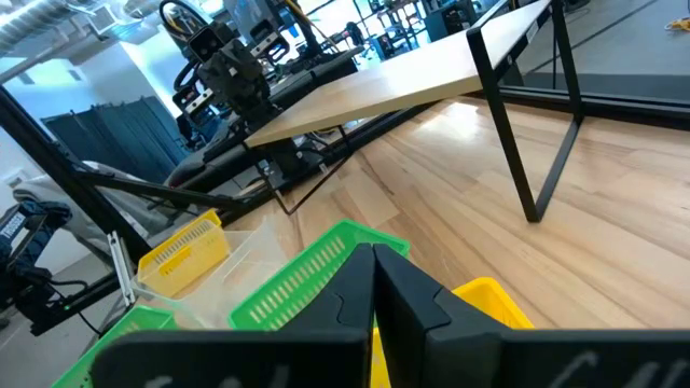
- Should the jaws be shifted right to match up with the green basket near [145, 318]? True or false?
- false
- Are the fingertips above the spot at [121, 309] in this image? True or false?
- true
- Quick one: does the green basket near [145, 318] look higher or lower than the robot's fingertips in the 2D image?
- lower
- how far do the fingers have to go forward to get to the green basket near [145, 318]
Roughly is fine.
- around 10 inches
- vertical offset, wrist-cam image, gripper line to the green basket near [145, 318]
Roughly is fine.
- down by 10 inches
